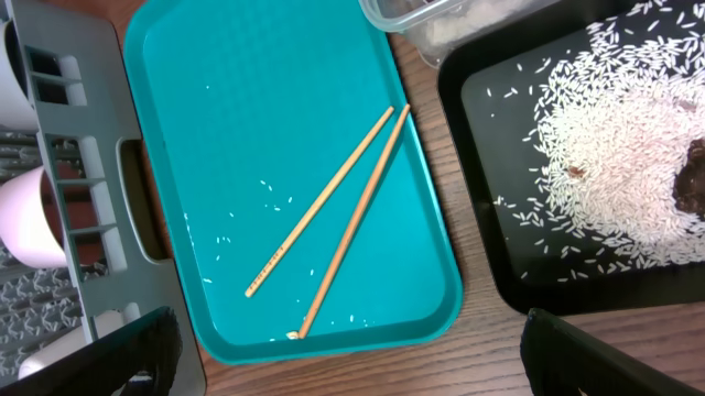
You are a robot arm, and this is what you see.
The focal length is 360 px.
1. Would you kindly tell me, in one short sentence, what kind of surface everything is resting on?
Everything is resting on a brown surface with a wood-grain look.
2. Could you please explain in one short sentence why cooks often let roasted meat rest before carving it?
Resting helps the meat keep more of its juices when it is cut.
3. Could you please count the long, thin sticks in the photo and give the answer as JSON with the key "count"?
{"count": 2}
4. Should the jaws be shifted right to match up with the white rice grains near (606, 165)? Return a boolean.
true
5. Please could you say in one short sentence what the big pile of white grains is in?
The big pile of white grains is in the black tray.
